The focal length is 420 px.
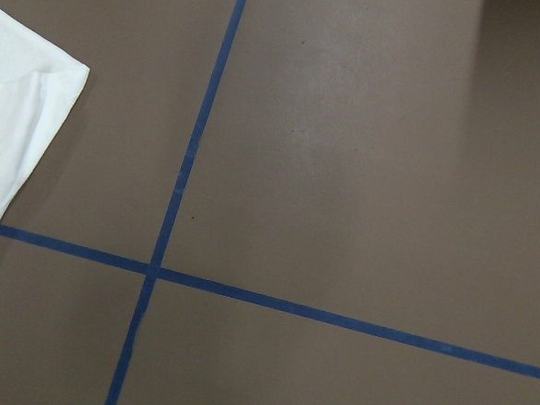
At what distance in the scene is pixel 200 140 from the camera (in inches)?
16.34

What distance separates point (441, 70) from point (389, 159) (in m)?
0.115

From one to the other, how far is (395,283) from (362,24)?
0.270 m

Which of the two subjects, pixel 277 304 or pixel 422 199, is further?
pixel 422 199

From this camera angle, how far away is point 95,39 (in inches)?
16.89

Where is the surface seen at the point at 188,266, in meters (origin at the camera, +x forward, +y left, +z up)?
(0.391, 0.075, -0.059)

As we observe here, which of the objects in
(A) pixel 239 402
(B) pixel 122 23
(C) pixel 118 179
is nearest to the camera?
(A) pixel 239 402

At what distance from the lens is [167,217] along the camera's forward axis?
399 millimetres

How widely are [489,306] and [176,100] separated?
1.181 feet

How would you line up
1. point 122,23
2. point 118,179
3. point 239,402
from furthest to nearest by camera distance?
point 122,23
point 118,179
point 239,402

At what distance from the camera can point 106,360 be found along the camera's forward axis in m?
0.371

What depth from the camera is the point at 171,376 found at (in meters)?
0.372

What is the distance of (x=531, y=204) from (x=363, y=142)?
0.582 feet

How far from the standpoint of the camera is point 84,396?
36.5 centimetres

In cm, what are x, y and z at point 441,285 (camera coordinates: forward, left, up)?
(40.3, -16.2, -7.8)

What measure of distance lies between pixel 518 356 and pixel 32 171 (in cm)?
48.7

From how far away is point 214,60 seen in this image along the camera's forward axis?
1.418ft

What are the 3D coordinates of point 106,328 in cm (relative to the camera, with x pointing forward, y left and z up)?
(37.6, 14.6, -11.2)

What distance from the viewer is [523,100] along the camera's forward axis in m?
0.444

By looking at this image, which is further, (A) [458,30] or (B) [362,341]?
(A) [458,30]

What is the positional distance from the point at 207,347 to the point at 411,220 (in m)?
0.226

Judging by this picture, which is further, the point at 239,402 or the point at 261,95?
the point at 261,95

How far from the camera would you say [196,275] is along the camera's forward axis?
390 mm
